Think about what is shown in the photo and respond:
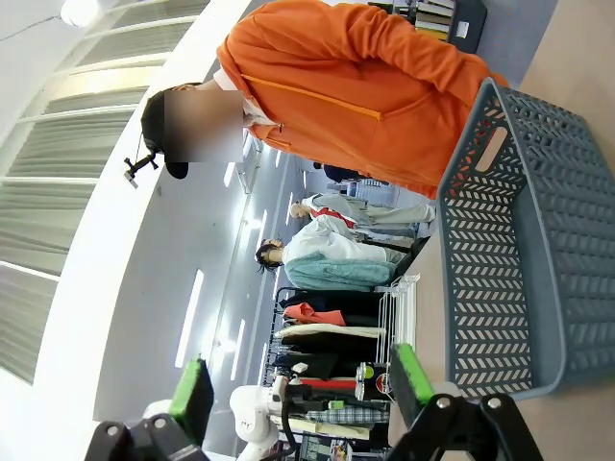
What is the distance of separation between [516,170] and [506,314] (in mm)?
198

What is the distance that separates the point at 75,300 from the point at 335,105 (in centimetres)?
216.6

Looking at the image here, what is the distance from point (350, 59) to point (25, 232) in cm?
303.7

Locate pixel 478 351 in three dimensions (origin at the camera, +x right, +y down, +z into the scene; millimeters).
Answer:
(210, 140, 379)

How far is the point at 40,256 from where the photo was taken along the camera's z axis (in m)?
2.23

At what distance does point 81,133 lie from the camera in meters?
2.67

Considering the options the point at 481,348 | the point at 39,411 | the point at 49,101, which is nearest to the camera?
the point at 481,348

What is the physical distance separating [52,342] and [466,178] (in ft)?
8.16

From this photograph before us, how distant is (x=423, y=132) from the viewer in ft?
2.13

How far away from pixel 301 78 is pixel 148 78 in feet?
9.95

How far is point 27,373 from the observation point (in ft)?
6.16

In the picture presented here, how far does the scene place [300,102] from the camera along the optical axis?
2.194 ft

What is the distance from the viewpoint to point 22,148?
8.362ft

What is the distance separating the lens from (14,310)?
2031 millimetres

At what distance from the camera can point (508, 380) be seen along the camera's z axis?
35.7cm

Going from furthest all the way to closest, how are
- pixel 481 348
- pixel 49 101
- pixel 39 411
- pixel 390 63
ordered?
pixel 49 101 > pixel 39 411 > pixel 390 63 > pixel 481 348

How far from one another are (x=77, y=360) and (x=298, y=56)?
2208mm

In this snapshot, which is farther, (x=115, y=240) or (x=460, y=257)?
(x=115, y=240)

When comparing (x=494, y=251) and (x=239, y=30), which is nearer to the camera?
(x=494, y=251)

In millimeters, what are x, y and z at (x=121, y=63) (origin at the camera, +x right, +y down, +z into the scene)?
(-1946, -1810, 2947)

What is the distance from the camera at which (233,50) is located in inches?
25.12

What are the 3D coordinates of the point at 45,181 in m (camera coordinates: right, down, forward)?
(-2.341, -0.494, 2.452)
